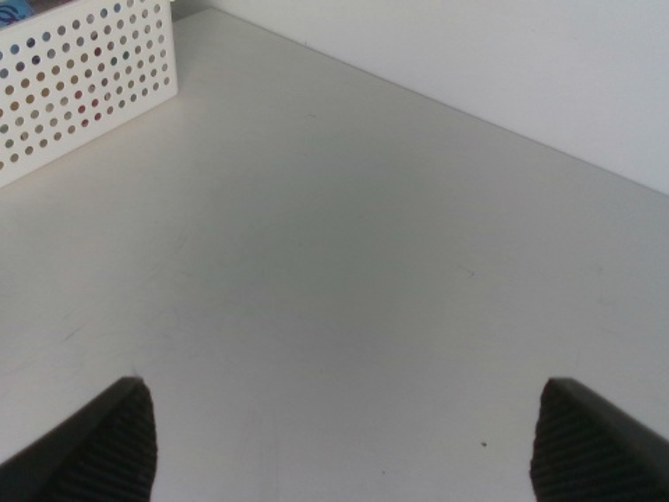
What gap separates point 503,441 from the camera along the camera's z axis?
1.364 ft

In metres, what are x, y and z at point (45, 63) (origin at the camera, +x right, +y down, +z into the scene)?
(-0.256, -0.166, 0.551)

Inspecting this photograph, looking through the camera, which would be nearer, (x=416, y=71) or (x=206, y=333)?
(x=206, y=333)

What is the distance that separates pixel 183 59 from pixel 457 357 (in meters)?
0.54

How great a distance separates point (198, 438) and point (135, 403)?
0.32m

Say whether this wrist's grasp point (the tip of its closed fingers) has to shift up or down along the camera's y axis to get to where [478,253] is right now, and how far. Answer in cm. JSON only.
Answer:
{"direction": "up", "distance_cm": 3.1}

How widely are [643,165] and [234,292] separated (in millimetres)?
410

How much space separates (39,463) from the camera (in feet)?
0.27

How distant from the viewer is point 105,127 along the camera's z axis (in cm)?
64.9

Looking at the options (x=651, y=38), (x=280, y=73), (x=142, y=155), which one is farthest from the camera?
(x=280, y=73)

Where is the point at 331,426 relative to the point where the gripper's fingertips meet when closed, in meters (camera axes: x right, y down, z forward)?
(-0.004, 0.083, 0.297)

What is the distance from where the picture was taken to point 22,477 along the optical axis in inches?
3.13

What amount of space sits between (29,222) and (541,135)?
50.9 centimetres

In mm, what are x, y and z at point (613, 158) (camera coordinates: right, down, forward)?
(274, -91, 635)

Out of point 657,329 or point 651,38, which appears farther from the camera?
point 651,38

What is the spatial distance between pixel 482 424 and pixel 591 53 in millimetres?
365

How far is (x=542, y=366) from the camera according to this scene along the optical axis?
46.3 cm

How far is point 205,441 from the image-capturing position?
40.1 cm

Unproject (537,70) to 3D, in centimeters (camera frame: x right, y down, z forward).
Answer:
(19.8, -17.7, 63.1)

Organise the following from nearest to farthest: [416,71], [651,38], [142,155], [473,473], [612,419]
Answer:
[612,419] < [473,473] < [651,38] < [142,155] < [416,71]

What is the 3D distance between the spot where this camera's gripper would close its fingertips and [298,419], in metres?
0.31

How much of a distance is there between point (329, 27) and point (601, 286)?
44.4 centimetres

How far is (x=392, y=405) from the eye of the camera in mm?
431

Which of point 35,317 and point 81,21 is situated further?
point 81,21

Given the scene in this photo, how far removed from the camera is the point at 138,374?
438mm

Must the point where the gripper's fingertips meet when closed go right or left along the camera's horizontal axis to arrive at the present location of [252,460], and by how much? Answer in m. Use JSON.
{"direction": "left", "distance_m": 0.053}

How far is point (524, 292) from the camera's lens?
0.52 metres
